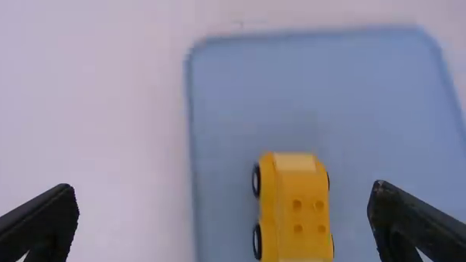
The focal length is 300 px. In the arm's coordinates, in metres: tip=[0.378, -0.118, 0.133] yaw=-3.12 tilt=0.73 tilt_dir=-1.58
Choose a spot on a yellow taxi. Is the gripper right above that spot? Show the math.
Yellow taxi: at (290, 212)
Going straight down, the gripper lands at: (218, 184)
Error right in the image ≈ 0.046 m
Error up in the image ≈ -0.016 m
Image right, in the arm's axes = (cos(yaw), sin(yaw)) = (cos(-3.12), sin(-3.12)) = (-1.000, -0.022)
Image up, in the arm's axes = (-sin(yaw), cos(yaw)) = (0.022, -1.000)
Move = error right * image right + error up * image up = 0.046 * (-1.000, -0.022) + (-0.016) * (0.022, -1.000) = (-0.046, 0.015) m
Goal = tip + move = (0.378, -0.118) + (-0.046, 0.015) = (0.332, -0.103) m
Length of the move = sqrt((-0.046)^2 + 0.015^2) = 0.048 m
Lined up (within 0.02 m)? 0.048 >= 0.02, so no
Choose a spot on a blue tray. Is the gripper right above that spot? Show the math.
Blue tray: at (234, 109)
Going straight down, the gripper lands at: (218, 184)
Error right in the image ≈ 0.015 m
Error up in the image ≈ 0.067 m
Image right, in the arm's axes = (cos(yaw), sin(yaw)) = (cos(-3.12), sin(-3.12)) = (-1.000, -0.022)
Image up, in the arm's axes = (-sin(yaw), cos(yaw)) = (0.022, -1.000)
Move = error right * image right + error up * image up = 0.015 * (-1.000, -0.022) + 0.067 * (0.022, -1.000) = (-0.014, -0.067) m
Goal = tip + move = (0.378, -0.118) + (-0.014, -0.067) = (0.364, -0.185) m
Length of the move = sqrt((-0.014)^2 + (-0.067)^2) = 0.068 m
Lined up (within 0.02 m)? 0.068 >= 0.02, so no
